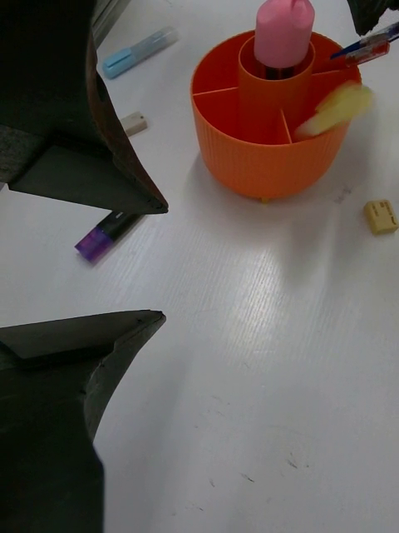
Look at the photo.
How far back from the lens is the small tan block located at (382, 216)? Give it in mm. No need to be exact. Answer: 317
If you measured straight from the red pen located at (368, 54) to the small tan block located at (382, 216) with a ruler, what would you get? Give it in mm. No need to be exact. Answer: 140
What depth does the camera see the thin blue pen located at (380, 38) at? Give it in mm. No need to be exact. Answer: 253
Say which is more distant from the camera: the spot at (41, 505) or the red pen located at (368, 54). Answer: red pen located at (368, 54)
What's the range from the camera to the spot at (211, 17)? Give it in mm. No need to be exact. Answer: 477
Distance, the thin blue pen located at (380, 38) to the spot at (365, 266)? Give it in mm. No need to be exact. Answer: 188
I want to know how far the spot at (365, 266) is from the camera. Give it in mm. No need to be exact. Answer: 311
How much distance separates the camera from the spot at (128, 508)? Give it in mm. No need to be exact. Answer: 257
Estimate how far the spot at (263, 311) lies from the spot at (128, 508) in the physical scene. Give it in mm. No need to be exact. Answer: 198
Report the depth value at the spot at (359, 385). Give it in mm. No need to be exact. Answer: 274
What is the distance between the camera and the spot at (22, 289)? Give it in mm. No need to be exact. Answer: 341
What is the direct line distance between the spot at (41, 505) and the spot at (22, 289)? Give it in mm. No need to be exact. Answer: 356
